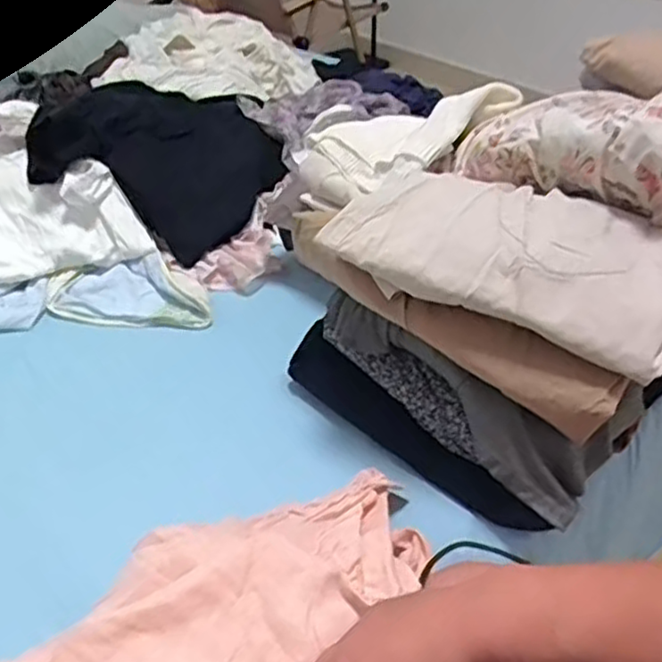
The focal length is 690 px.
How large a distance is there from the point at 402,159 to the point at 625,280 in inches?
10.82

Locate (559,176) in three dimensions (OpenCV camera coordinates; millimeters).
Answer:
(227, -154, 687)

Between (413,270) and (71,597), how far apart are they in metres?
0.450

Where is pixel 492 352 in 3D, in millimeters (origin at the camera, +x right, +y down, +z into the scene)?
(137, 19, 588)

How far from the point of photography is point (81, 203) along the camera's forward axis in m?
0.929

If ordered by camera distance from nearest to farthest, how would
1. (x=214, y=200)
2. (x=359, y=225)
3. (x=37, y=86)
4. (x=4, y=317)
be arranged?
(x=359, y=225) < (x=4, y=317) < (x=214, y=200) < (x=37, y=86)

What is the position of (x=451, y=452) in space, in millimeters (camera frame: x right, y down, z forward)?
(113, 114, 649)

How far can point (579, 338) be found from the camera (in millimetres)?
547

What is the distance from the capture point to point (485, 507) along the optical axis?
2.103ft

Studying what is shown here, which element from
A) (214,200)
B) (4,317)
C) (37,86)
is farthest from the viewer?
(37,86)

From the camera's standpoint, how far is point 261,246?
1.000 m

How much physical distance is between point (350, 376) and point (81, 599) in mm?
339

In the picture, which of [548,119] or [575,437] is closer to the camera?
[575,437]

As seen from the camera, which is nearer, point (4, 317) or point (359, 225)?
point (359, 225)

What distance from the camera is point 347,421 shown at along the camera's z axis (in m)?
0.737

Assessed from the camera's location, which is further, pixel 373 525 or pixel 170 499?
pixel 170 499

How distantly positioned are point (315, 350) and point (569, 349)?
11.44 inches

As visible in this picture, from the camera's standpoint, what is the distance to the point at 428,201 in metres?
0.631

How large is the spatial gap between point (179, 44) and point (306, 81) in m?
0.283

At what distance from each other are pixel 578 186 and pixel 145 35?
3.865 ft

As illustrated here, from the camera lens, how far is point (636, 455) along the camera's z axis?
29.06 inches

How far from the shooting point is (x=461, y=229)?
1.971 feet

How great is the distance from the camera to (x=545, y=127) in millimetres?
688
